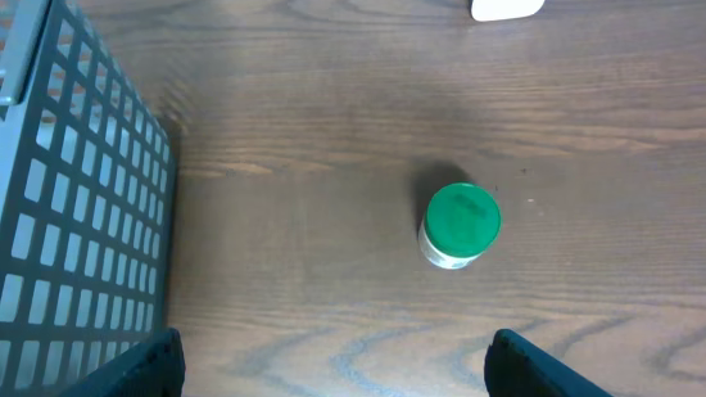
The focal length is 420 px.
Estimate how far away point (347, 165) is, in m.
0.490
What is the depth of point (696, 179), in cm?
44.8
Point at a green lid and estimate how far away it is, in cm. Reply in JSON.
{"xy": [464, 221], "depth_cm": 37.2}
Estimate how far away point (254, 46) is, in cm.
55.5
